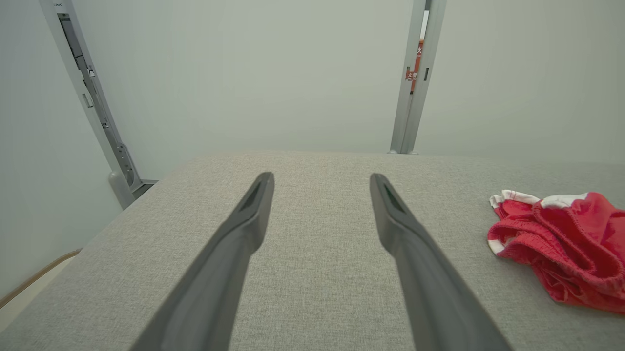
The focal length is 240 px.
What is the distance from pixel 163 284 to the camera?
23.6cm

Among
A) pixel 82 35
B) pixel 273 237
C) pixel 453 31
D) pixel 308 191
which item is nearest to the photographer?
pixel 273 237

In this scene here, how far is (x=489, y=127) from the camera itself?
28.87 inches

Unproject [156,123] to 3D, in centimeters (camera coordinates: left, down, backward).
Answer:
(54.4, -15.4, -82.0)

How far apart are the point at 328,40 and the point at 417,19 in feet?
0.777

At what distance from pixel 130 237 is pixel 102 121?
30.44 inches

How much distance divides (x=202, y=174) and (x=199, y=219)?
0.134 metres

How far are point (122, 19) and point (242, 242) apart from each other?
2.992 feet

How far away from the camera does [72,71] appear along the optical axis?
1.743 feet

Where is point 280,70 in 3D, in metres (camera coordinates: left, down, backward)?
(0.095, -0.288, -0.702)

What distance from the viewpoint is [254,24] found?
0.648 metres

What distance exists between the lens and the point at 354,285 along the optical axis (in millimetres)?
232

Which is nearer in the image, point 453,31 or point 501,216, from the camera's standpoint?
point 501,216

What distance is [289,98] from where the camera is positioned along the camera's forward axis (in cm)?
74.1

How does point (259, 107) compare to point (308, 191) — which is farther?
point (259, 107)

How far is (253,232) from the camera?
8.0 cm

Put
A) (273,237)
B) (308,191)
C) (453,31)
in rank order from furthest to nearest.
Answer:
1. (453,31)
2. (308,191)
3. (273,237)

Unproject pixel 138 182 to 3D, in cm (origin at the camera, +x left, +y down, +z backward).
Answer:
(70.8, 6.2, -95.4)

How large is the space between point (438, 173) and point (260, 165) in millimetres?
318

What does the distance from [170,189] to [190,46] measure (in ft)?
1.650

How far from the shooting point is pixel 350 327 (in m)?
0.202

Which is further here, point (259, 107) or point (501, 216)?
point (259, 107)

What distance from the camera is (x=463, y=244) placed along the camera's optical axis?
10.57 inches
